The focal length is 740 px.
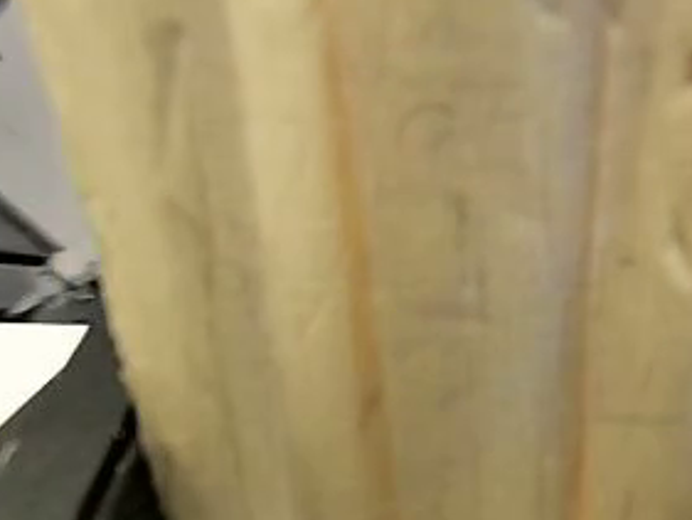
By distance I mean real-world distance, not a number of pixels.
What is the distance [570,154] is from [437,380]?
19 millimetres

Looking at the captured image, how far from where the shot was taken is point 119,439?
0.066m

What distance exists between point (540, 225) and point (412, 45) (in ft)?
0.049

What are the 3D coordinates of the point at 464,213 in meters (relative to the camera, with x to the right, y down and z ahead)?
(0.008, -0.003, 0.048)

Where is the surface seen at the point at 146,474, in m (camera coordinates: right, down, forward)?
(-0.015, 0.017, 0.064)

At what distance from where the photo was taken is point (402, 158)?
0.152 feet

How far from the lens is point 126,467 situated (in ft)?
0.206

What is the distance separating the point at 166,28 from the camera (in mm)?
47

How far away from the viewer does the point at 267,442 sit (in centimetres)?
6.0

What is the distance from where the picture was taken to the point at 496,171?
0.046 metres

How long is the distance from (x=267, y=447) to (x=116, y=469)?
12mm

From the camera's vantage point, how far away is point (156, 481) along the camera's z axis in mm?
65

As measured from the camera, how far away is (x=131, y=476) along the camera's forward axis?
0.063 metres

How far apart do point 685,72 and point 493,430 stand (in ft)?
0.099

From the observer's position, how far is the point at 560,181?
0.047 m

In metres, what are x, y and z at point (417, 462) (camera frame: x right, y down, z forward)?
(0.006, 0.015, 0.059)
